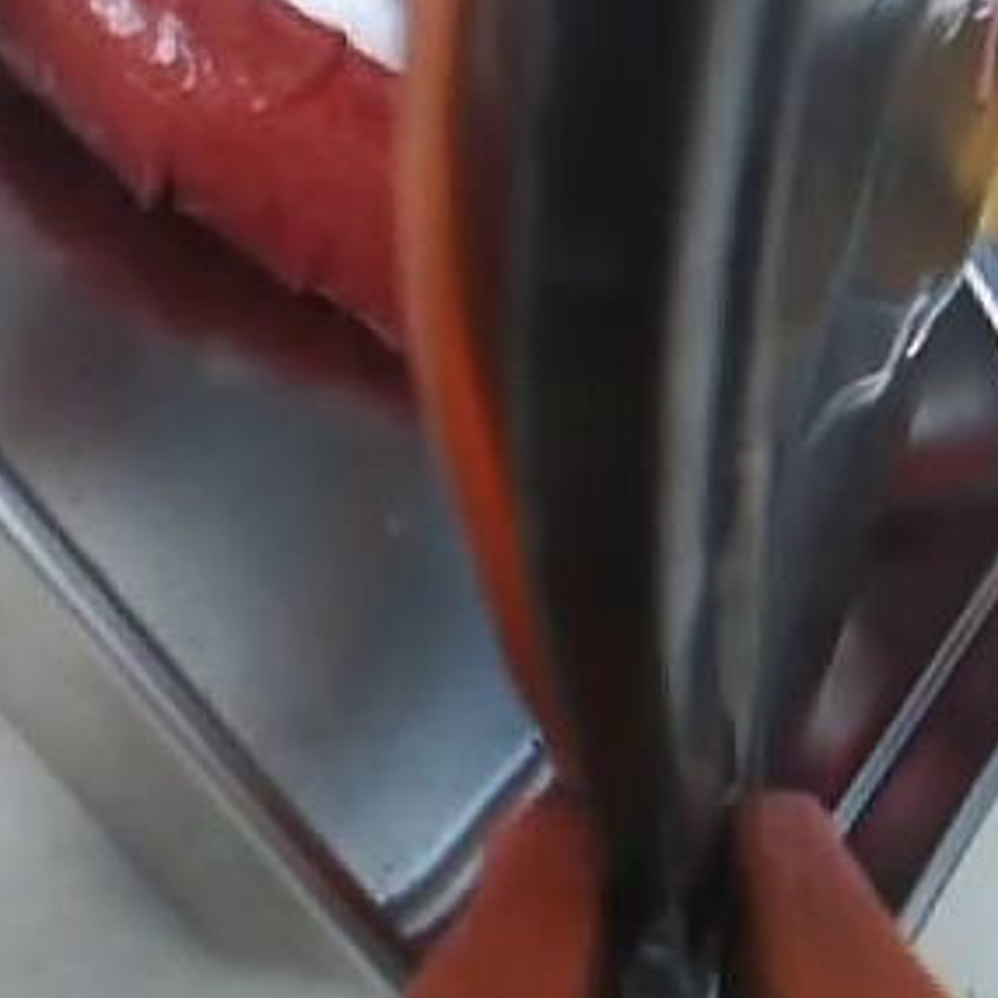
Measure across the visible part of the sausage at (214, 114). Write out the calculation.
True span ≈ 2.7 cm
Opposite edges: (142, 205), (297, 10)
Span in pixels = √((297 - 142)² + (205 - 10)²) = 249 px
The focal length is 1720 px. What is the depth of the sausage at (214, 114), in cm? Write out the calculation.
Depth = focal length · true span / span in pixels = 1720 · 2.7 / 249 = 18.7 cm
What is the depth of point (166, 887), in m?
0.186
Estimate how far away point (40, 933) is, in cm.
17.7
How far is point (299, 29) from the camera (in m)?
0.188
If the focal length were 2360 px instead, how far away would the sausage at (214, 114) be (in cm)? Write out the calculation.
Depth = focal length · true span / span in pixels = 2360 · 2.7 / 249 = 25.6 cm
